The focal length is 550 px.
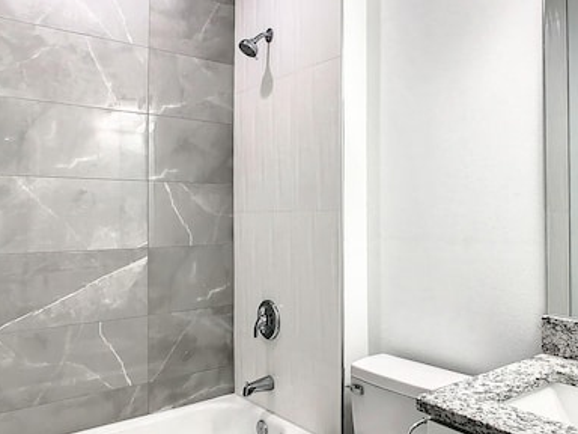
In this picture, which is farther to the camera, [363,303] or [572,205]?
[363,303]

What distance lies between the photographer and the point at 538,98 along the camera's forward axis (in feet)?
4.87

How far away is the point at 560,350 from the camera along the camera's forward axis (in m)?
1.41

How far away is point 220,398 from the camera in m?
2.60

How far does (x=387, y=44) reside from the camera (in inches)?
77.7

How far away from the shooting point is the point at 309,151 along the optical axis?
2.15 meters

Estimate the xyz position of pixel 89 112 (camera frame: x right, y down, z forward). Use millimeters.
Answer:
(-779, -417, 2271)

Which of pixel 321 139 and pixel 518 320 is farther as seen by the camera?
pixel 321 139

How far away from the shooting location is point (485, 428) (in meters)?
1.02

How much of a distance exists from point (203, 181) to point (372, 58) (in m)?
0.97

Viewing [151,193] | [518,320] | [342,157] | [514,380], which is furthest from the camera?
[151,193]

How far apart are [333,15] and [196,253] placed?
3.91ft

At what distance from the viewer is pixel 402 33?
1.91 metres

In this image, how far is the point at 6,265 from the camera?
2126 millimetres

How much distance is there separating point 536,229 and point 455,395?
1.93 ft

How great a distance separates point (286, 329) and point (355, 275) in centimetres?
43

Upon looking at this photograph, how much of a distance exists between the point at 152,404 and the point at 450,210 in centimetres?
152

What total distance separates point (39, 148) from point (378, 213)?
1289mm

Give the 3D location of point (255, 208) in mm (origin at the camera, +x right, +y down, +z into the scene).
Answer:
(-143, -39, 2473)

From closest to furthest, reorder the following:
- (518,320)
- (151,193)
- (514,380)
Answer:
(514,380), (518,320), (151,193)

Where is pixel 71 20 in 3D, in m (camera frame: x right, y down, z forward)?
(-0.84, -0.77, 2.23)

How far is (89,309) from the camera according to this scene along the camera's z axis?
228 centimetres

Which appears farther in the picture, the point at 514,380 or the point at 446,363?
the point at 446,363
